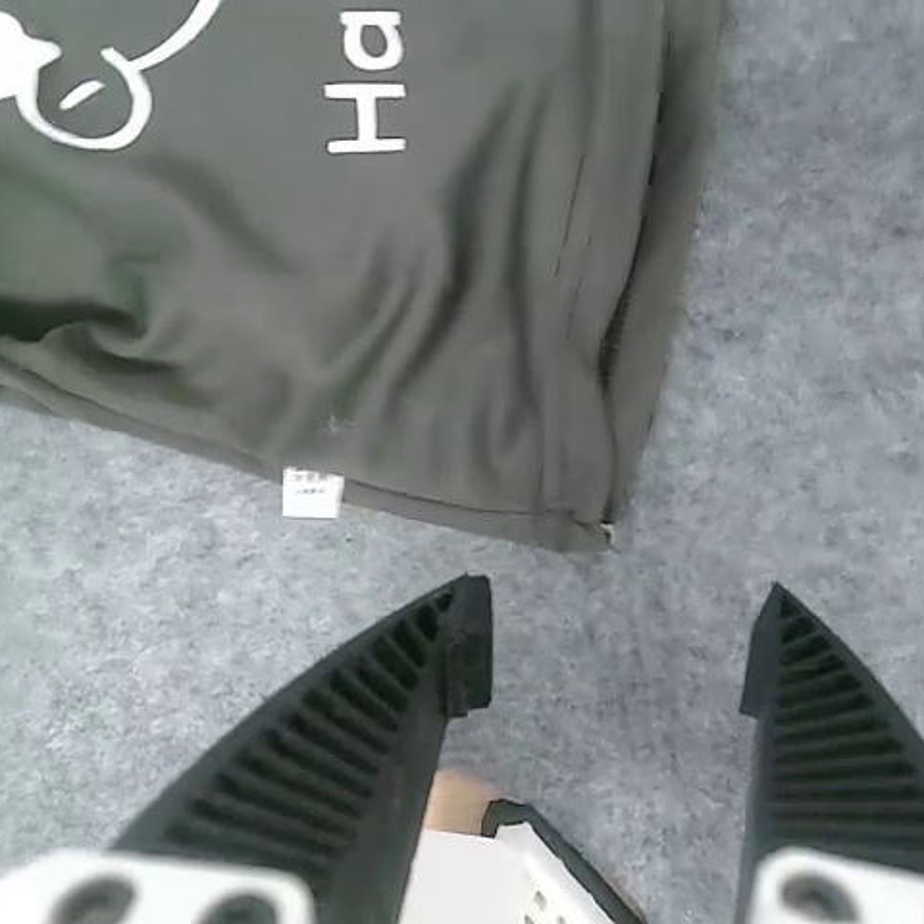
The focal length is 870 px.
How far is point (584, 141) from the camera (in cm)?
22.5
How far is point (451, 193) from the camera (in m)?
0.227
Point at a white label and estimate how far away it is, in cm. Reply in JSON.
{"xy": [308, 493], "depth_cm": 24.4}
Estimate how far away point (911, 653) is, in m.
0.253
